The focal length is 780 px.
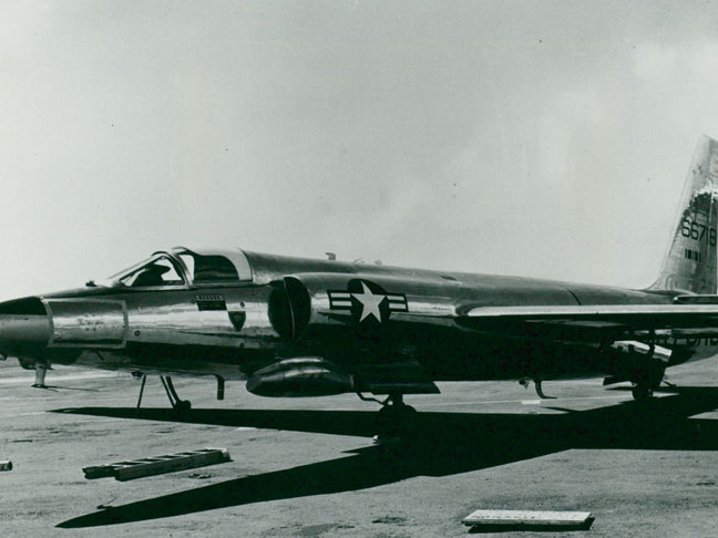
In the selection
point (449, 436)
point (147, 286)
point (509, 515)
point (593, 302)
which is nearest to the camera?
point (509, 515)

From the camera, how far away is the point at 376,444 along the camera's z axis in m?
11.3

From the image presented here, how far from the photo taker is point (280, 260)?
468 inches

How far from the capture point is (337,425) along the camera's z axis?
1434cm

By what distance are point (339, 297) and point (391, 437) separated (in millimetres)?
2229

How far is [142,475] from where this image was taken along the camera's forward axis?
29.2 ft

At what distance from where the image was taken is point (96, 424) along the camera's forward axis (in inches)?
608

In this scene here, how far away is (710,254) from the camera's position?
19.3 m

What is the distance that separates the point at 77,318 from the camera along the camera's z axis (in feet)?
30.1

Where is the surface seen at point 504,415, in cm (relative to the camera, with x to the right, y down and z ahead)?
(286, 289, 1524)

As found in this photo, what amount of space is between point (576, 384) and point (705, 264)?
527 centimetres

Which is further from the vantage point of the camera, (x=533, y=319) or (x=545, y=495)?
(x=533, y=319)

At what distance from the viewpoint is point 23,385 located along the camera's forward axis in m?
27.0

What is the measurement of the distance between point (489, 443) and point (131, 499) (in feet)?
17.4

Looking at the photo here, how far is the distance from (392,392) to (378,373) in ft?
1.11

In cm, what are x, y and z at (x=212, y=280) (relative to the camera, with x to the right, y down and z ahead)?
(-202, 16, 1085)

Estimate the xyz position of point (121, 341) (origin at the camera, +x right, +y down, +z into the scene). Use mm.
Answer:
(-2872, 880, 9576)

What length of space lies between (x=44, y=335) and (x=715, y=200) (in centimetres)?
1647

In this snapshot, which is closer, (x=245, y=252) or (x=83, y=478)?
(x=83, y=478)

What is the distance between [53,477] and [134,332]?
6.71 ft

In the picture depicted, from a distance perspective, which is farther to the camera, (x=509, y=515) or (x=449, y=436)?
(x=449, y=436)

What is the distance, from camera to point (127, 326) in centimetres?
965

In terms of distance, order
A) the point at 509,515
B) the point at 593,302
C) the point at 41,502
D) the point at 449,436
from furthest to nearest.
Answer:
the point at 593,302, the point at 449,436, the point at 41,502, the point at 509,515
